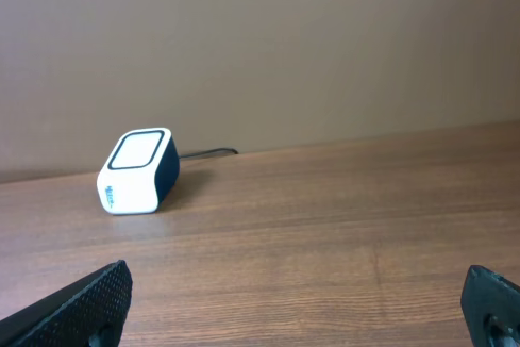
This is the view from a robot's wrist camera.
From the hand's current position, the white barcode scanner is to the left.
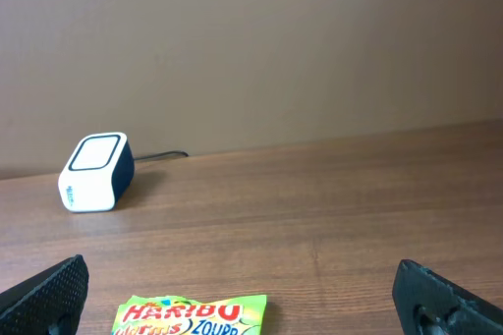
From the hand's current position, the white barcode scanner is to the left.
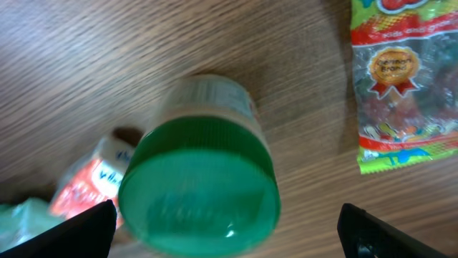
From the hand's current position, the packet near column 404, row 29 is to the right.
